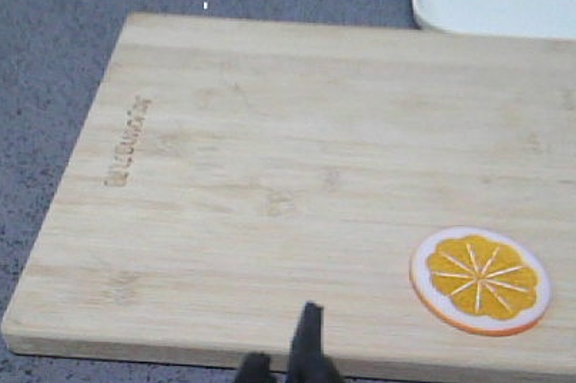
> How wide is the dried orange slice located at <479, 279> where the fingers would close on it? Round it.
0.06 m
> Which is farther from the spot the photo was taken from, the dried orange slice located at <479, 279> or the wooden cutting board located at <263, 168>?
the wooden cutting board
